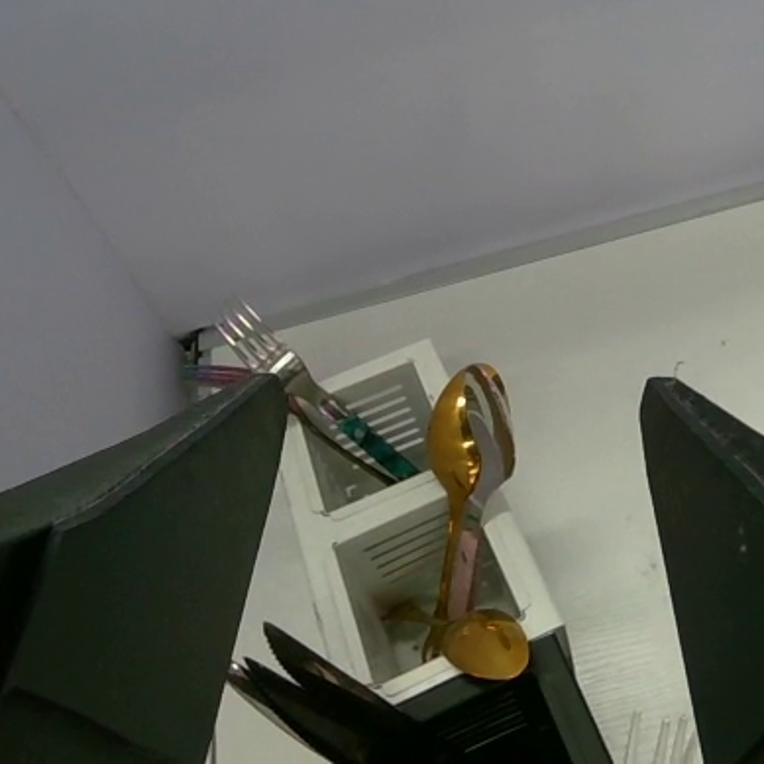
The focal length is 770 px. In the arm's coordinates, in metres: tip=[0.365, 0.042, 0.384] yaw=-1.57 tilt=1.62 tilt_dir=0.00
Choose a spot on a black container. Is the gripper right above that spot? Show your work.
Black container: pixel (517, 715)
Going straight down, the gripper lands at: (552, 718)
Offset right in the picture ≈ -0.018 m
Offset up in the picture ≈ 0.008 m
Picture right, in the arm's axes = (cos(yaw), sin(yaw)) = (cos(-1.57), sin(-1.57)) = (0.001, -1.000)
Picture up, in the arm's axes = (-sin(yaw), cos(yaw)) = (1.000, 0.001)
Move = offset right × picture right + offset up × picture up = -0.018 × (0.001, -1.000) + 0.008 × (1.000, 0.001) = (0.008, 0.018) m
Goal = tip + move = (0.365, 0.042) + (0.008, 0.018) = (0.373, 0.060) m
Distance to move = √(0.008² + 0.018²) = 0.01970 m
Lined up (within 0.02 m)? 0.01970 < 0.02, so yes
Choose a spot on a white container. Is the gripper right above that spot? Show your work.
White container: pixel (383, 505)
Going straight down, the gripper lands at: (552, 718)
Offset right in the picture ≈ -0.083 m
Offset up in the picture ≈ 0.103 m
Picture right, in the arm's axes = (cos(yaw), sin(yaw)) = (cos(-1.57), sin(-1.57)) = (0.001, -1.000)
Picture up, in the arm's axes = (-sin(yaw), cos(yaw)) = (1.000, 0.001)
Move = offset right × picture right + offset up × picture up = -0.083 × (0.001, -1.000) + 0.103 × (1.000, 0.001) = (0.103, 0.083) m
Goal = tip + move = (0.365, 0.042) + (0.103, 0.083) = (0.468, 0.125) m
Distance to move = √(0.103² + 0.083²) = 0.132 m
Lined up (within 0.02 m)? 0.132 ≥ 0.02, so no
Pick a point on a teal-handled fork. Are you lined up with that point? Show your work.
Teal-handled fork: pixel (376, 446)
Going straight down, the gripper lands at: (552, 718)
Offset right in the picture ≈ -0.101 m
Offset up in the picture ≈ 0.158 m
Picture right, in the arm's axes = (cos(yaw), sin(yaw)) = (cos(-1.57), sin(-1.57)) = (0.001, -1.000)
Picture up, in the arm's axes = (-sin(yaw), cos(yaw)) = (1.000, 0.001)
Move = offset right × picture right + offset up × picture up = -0.101 × (0.001, -1.000) + 0.158 × (1.000, 0.001) = (0.158, 0.101) m
Goal = tip + move = (0.365, 0.042) + (0.158, 0.101) = (0.523, 0.143) m
Distance to move = √(0.158² + 0.101²) = 0.188 m
Lined up (within 0.02 m)? 0.188 ≥ 0.02, so no
